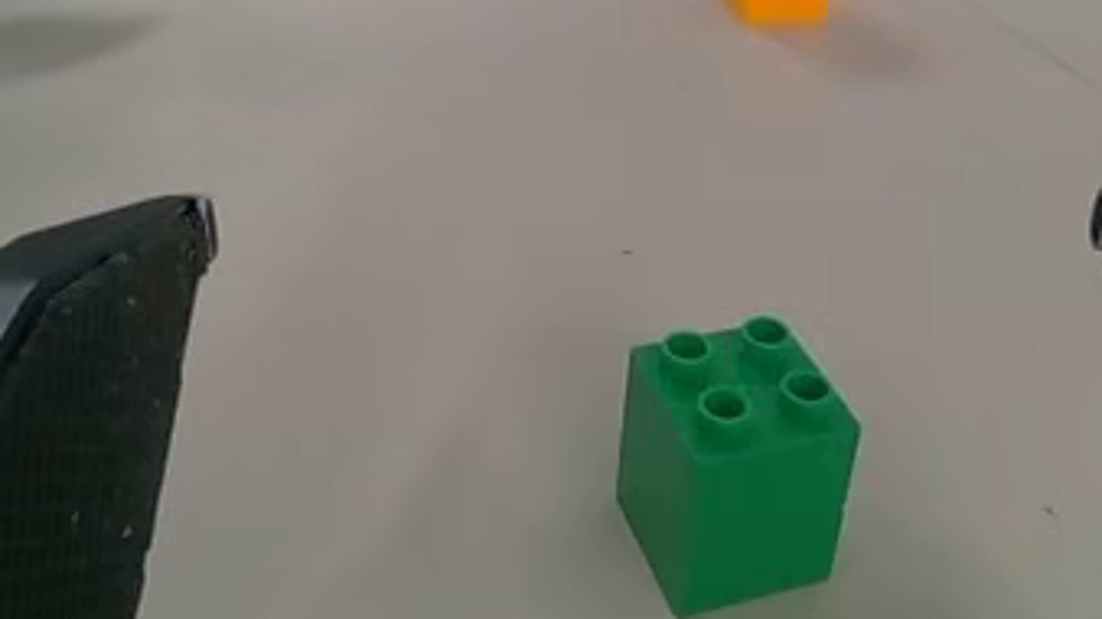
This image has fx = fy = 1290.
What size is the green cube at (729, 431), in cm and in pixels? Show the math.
Actual size ≈ 4.9 cm
Opposite edges: (704, 334), (774, 596)
Size in pixels = sqrt((774 - 704)^2 + (596 - 334)^2) = 271 px
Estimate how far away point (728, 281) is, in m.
0.31
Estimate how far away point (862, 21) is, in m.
0.45
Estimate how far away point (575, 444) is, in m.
0.26
